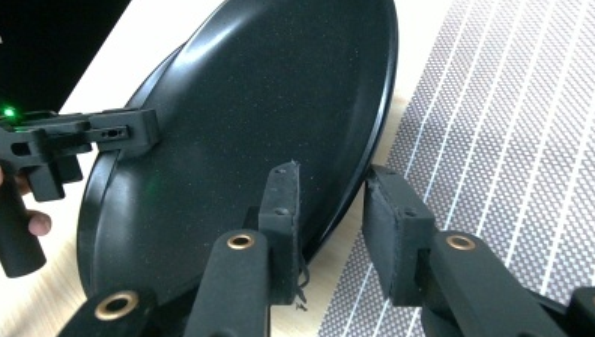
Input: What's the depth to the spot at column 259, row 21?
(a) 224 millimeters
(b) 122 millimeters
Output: (a) 224 millimeters
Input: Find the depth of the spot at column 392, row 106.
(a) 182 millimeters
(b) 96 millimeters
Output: (a) 182 millimeters
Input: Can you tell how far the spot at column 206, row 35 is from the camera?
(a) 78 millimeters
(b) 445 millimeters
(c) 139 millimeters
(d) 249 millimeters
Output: (d) 249 millimeters
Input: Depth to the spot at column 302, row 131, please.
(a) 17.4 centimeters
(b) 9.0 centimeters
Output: (a) 17.4 centimeters
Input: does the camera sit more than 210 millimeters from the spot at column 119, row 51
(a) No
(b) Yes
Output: (b) Yes
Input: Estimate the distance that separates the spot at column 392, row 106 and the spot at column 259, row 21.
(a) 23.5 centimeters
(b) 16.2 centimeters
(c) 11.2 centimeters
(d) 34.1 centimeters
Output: (c) 11.2 centimeters
